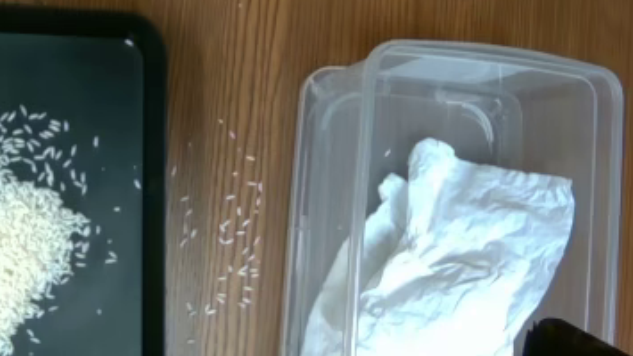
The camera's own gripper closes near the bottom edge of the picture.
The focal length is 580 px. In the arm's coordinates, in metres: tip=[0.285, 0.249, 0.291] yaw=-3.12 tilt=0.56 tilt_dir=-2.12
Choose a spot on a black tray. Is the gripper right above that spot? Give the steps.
Black tray: at (66, 63)
Where the gripper would land: (101, 193)
Gap right in the picture: about -0.023 m
Gap up in the picture: about 0.085 m
Picture right, in the arm's axes = (cos(yaw), sin(yaw)) = (cos(-3.12), sin(-3.12)) = (-1.000, -0.022)
Picture up, in the arm's axes = (-sin(yaw), cos(yaw)) = (0.022, -1.000)
Move = gap right * picture right + gap up * picture up = -0.023 * (-1.000, -0.022) + 0.085 * (0.022, -1.000) = (0.025, -0.084) m
Target = tip + move = (0.285, 0.249) + (0.025, -0.084) = (0.310, 0.165) m
Length of the move = sqrt(0.025^2 + (-0.084)^2) = 0.088 m
Lined up (within 0.02 m)? 0.088 >= 0.02, so no
